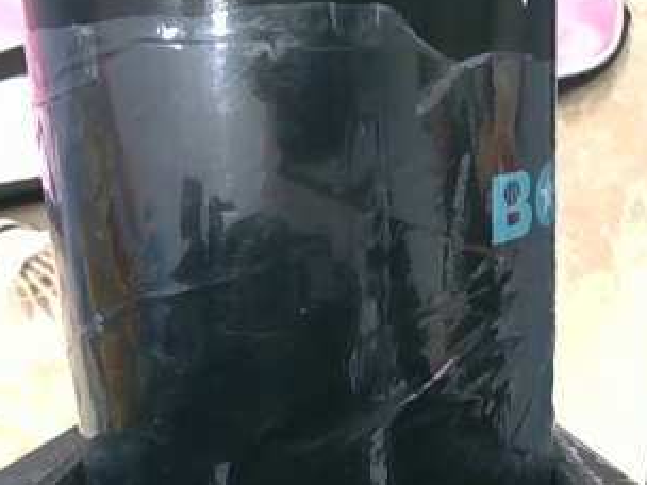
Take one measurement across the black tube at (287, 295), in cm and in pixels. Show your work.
Real size ≈ 5.7 cm
Edges: (67, 295), (552, 295)
Size in the image = 552 - 67 = 485 px
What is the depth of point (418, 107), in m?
0.081
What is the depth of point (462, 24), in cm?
8.1
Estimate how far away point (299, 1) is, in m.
0.076
